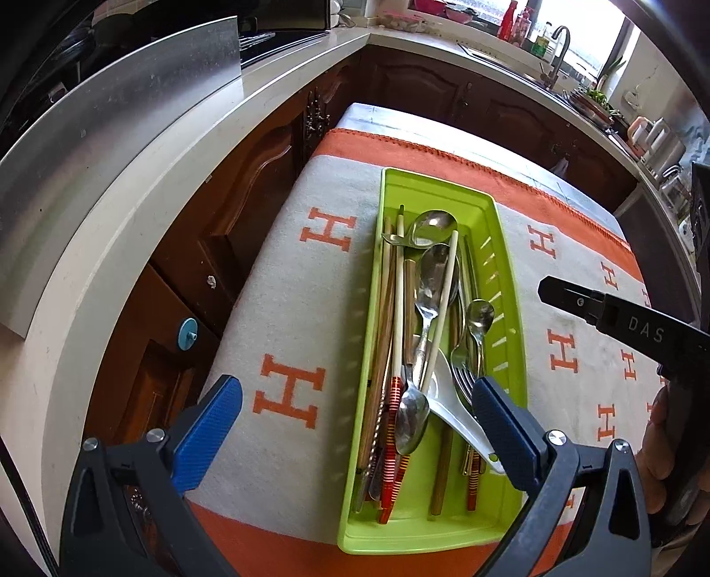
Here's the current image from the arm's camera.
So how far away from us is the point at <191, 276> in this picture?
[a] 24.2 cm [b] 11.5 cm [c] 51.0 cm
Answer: [a]
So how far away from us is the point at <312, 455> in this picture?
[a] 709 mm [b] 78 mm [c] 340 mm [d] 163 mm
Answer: [d]
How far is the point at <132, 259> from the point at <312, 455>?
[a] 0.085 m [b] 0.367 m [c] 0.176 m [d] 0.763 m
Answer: [c]
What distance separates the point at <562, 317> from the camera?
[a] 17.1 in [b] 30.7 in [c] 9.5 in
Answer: [c]
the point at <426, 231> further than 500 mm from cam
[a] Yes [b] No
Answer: [b]
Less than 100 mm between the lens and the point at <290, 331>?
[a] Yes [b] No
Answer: [b]
